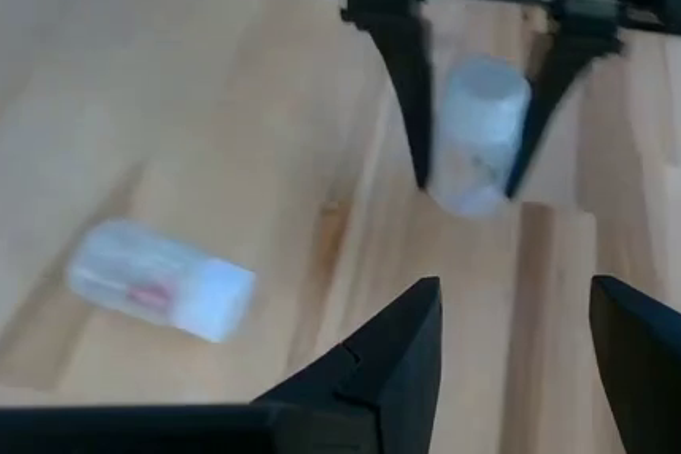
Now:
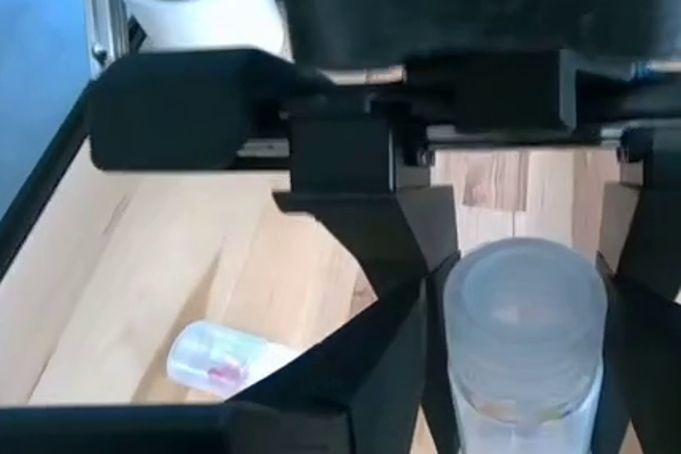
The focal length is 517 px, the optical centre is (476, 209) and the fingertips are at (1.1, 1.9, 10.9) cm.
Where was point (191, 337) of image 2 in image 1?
[106, 240]
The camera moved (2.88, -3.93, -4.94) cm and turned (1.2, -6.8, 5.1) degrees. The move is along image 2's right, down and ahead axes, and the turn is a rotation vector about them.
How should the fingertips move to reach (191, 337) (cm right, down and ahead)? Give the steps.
Same point in image 1: (106, 240)
Lens distortion: small
Corrected for the turn = (106, 240) rotated by (-1.2, 6.8, -5.1) degrees = (195, 276)
Parallax in y = 276 − 337 = -61 px
Pixels from centre = 276 − 209 = 67 px
Depth = (focal length × move down − pixels from centre × move ahead) / parallax = (517 × (-3.93) − 67 × (-4.94)) / (-61) = (-2031.81 − (-330.98)) / (-61) = -1700.83 / (-61) = 27.9 cm
Right of the camera ≈ -15.5 cm
Down from the camera ≈ 7.0 cm
Offset = (right, down, depth) − fingertips = (-15.5, 7.0, 27.9) − (1.1, 1.9, 10.9) = (-16.6, 5.1, 17.0) cm
Between the fingers? no
